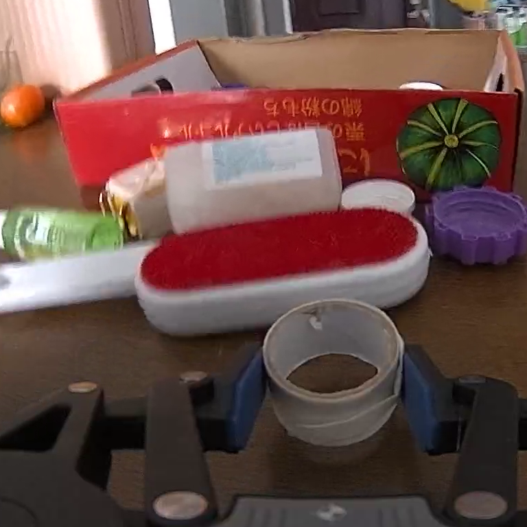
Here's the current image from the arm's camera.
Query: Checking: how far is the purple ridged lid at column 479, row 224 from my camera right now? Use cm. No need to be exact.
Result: 24 centimetres.
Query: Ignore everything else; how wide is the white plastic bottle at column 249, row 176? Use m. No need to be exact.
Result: Around 0.04 metres across.
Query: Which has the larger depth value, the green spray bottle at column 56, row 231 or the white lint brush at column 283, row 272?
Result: Looks like the green spray bottle.
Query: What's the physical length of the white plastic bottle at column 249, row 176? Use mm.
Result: It comes to about 84 millimetres.
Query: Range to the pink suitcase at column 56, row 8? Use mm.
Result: It's about 552 millimetres away.
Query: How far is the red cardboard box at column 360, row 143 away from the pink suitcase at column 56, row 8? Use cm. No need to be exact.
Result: Looks like 52 centimetres.
